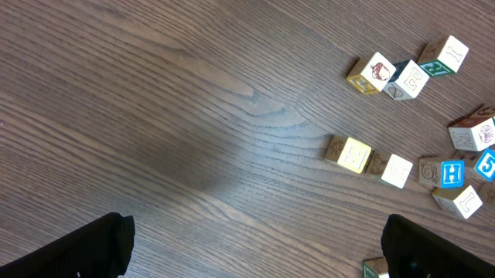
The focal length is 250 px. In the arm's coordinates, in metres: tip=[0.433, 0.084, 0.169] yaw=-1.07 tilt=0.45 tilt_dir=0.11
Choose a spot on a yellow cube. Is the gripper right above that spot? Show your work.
Yellow cube: at (348, 153)
Spot straight below the gripper: (217, 163)
Gap right in the picture ≈ 0.133 m
Gap up in the picture ≈ 0.014 m
Picture right, in the arm's axes = (cos(yaw), sin(yaw)) = (cos(-1.07), sin(-1.07)) = (0.480, -0.877)
Picture up, in the arm's axes = (-sin(yaw), cos(yaw)) = (0.877, 0.480)
Move = gap right × picture right + gap up × picture up = 0.133 × (0.480, -0.877) + 0.014 × (0.877, 0.480) = (0.076, -0.110) m
Goal = tip + move = (0.433, 0.084) + (0.076, -0.110) = (0.509, -0.026) m
Length of the move = √(0.076² + (-0.110)²) = 0.134 m
Lined up (within 0.02 m)? 0.134 ≥ 0.02, so no
